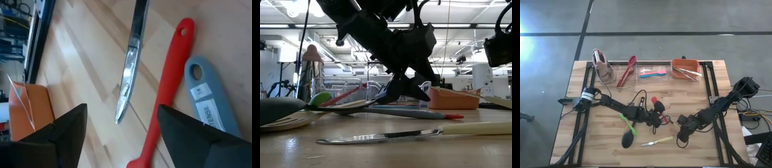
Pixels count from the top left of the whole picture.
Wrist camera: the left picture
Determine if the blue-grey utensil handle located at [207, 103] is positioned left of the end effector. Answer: No
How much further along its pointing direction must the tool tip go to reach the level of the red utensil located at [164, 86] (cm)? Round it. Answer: 3 cm
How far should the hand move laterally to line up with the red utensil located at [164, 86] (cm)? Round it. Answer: 4 cm right
